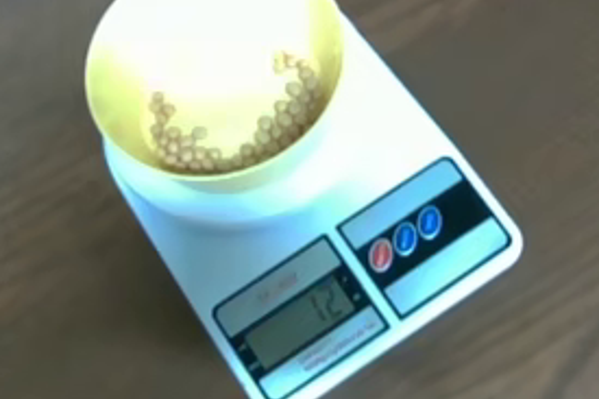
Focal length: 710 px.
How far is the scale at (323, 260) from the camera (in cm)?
35.4
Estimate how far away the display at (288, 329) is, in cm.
33.9
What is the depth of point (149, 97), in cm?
35.7
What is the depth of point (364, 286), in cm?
34.0
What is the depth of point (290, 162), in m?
0.312
